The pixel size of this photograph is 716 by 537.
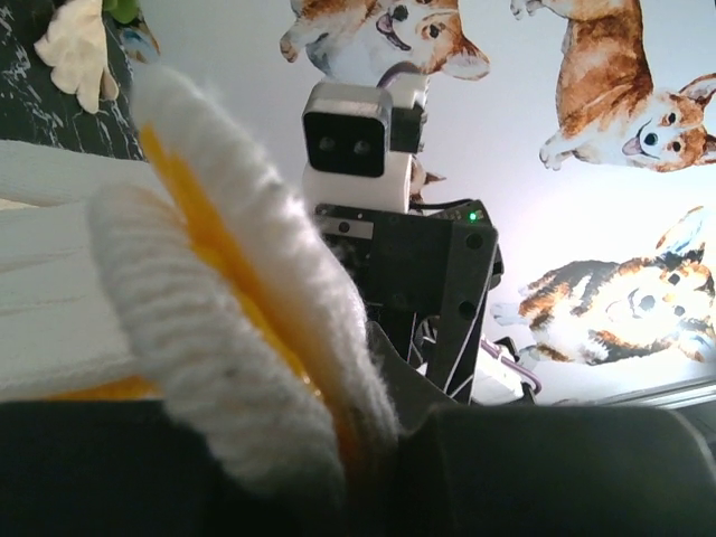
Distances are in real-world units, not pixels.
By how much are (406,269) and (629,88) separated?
2.415 feet

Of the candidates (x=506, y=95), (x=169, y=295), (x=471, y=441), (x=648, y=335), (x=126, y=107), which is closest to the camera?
(x=471, y=441)

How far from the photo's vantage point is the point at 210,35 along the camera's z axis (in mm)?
778

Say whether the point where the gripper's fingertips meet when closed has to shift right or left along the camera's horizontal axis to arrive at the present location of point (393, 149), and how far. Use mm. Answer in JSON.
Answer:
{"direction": "right", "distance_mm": 23}

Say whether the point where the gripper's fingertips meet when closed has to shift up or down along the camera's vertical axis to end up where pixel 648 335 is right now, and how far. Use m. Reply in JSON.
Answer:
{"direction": "down", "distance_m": 0.099}

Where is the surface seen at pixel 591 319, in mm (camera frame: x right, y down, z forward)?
(457, 89, 823)

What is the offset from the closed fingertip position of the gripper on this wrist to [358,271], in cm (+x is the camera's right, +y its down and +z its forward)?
(0.5, -1.9, 7.9)

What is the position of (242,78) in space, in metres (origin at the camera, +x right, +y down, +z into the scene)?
(-0.195, -0.351, 0.791)

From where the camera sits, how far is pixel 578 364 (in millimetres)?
848

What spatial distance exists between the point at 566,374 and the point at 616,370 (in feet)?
0.307

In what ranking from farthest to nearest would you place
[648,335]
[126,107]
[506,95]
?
[648,335] > [506,95] > [126,107]

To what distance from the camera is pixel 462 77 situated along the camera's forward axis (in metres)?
0.752

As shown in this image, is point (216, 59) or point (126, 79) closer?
point (126, 79)

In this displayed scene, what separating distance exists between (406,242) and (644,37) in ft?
2.490

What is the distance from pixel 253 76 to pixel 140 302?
2.698 ft

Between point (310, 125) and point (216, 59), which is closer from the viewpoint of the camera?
point (310, 125)

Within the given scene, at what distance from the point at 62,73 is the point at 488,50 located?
64.0 centimetres

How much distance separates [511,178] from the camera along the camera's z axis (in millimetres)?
782

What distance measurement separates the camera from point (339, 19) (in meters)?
0.751

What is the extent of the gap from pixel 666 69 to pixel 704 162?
0.558ft

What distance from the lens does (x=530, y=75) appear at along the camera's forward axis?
2.426ft

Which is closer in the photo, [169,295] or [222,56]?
[169,295]

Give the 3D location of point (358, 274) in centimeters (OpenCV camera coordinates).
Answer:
(0.5, 0.1, 22.9)

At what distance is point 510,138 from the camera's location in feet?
2.517

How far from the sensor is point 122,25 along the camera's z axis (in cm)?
78.0

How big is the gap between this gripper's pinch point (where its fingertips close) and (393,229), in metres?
0.087

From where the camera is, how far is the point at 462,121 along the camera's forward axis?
769mm
